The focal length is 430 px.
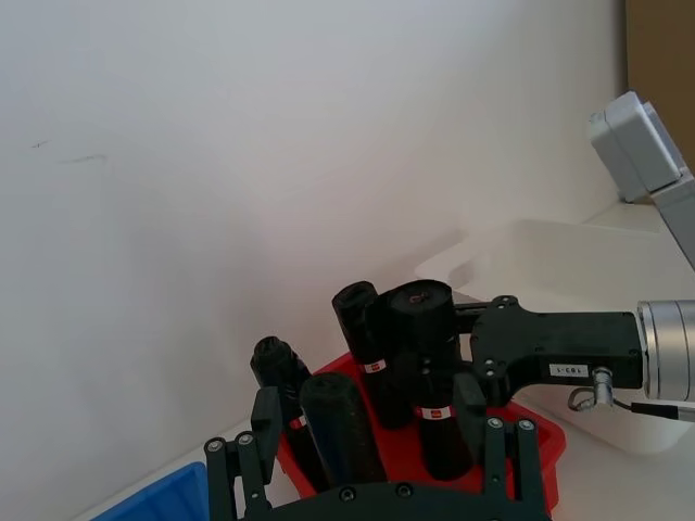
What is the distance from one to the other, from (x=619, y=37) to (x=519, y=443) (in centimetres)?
85.8

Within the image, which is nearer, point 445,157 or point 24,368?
point 24,368

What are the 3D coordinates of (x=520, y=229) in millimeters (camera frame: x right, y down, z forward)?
(236, -35, 589)

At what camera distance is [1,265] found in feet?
1.289

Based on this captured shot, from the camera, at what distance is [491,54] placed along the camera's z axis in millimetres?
623

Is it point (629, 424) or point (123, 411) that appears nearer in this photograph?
point (629, 424)

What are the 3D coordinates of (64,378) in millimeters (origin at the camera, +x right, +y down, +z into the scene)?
(-291, 126, 433)

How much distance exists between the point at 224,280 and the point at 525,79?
54.3 cm

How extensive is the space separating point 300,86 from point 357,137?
96mm

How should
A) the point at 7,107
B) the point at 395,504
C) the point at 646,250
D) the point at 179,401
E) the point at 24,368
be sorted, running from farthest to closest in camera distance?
the point at 179,401 > the point at 646,250 > the point at 24,368 > the point at 7,107 > the point at 395,504

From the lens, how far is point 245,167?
1.597 feet

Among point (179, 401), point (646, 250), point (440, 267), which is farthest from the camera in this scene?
point (440, 267)

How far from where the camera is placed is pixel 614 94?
77.0 centimetres

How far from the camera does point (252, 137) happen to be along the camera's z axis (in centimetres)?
48.4

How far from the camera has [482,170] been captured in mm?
657

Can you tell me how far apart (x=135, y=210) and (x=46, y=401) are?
212 mm

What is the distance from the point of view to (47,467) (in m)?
0.439

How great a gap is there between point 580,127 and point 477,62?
261 millimetres

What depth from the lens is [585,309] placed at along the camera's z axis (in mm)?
538

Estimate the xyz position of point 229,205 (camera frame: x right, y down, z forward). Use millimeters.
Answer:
(-136, -56, 485)

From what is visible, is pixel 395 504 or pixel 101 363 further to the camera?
pixel 101 363

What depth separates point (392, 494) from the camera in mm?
122

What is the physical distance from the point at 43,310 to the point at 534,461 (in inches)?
17.84
